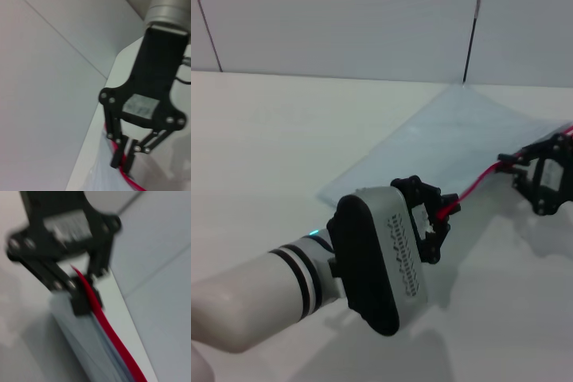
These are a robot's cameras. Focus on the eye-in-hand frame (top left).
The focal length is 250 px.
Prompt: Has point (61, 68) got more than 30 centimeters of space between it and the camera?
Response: yes

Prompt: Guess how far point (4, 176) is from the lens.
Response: about 42.1 centimeters

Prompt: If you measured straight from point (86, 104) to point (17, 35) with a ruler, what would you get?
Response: about 22.1 centimeters

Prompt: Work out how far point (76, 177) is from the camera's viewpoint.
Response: about 48.4 centimeters

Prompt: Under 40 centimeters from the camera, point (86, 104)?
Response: no

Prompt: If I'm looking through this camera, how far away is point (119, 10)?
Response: about 87.8 centimeters

